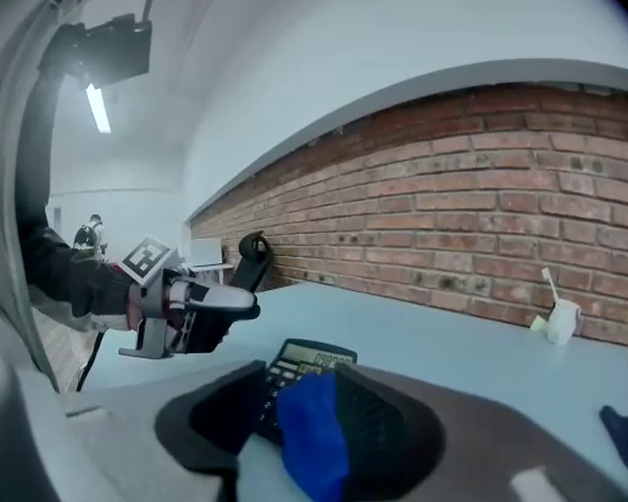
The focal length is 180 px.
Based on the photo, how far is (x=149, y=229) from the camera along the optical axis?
275.0cm

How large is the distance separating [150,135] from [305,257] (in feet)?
13.45

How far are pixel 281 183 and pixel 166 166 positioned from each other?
3554mm

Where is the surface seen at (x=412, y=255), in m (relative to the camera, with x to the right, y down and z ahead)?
(0.321, 0.009, 0.571)

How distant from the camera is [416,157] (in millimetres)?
546

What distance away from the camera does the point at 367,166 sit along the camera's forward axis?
673 millimetres

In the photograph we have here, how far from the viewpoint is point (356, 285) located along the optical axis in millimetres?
720

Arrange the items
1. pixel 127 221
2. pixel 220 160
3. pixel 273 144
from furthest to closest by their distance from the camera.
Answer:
1. pixel 127 221
2. pixel 220 160
3. pixel 273 144

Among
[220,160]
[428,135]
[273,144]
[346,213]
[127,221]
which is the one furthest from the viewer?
[127,221]

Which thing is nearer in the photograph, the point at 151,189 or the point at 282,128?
the point at 282,128

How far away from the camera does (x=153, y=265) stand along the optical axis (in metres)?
0.18

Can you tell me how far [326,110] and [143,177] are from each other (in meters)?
4.01

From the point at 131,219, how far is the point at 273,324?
3.98m

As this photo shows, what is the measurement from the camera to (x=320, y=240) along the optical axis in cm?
85.5

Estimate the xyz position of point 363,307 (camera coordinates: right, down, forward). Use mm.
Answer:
(162, 178, 565)

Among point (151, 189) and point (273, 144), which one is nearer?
point (273, 144)

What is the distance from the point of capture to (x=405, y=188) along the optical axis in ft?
1.90

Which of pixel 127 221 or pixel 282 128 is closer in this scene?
pixel 282 128

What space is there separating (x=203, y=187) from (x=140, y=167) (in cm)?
240.2

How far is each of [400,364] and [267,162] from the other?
1.14 metres

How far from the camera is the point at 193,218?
281.2 centimetres

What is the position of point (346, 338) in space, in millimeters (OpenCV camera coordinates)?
(79, 200, 397)

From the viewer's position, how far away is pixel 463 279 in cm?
45.9
